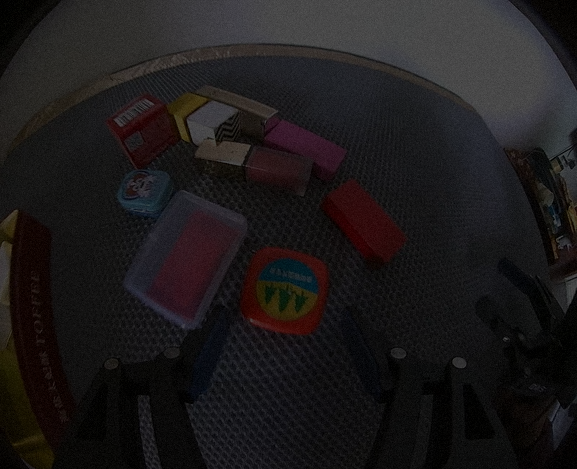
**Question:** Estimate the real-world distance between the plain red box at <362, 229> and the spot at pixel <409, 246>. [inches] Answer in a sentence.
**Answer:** As the crow flies, the plain red box at <362, 229> to the spot at pixel <409, 246> is 2.3 in.

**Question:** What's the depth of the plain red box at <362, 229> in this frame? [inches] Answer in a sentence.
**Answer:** From the lens, the plain red box at <362, 229> is about 5.8 in away.

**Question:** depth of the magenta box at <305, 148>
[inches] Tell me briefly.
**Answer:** The depth of the magenta box at <305, 148> is 6.6 in.

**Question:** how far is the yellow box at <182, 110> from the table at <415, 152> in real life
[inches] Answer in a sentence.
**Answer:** The yellow box at <182, 110> lies at a distance from the table at <415, 152> of about 9.7 in.

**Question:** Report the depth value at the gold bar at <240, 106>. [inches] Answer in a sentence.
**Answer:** From the viewpoint of this photo, the gold bar at <240, 106> is 6.4 in away.

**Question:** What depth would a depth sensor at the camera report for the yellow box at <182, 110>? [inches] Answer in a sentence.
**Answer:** The camera sees the yellow box at <182, 110> at a depth of 5.9 in.

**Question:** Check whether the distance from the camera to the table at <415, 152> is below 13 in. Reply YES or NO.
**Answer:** YES.

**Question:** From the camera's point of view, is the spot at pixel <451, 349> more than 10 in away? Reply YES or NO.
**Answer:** NO.

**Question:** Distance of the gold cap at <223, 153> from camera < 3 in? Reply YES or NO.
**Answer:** NO.

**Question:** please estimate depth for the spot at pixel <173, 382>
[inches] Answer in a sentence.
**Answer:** Along the camera's viewing axis, the spot at pixel <173, 382> is 2.2 in out.

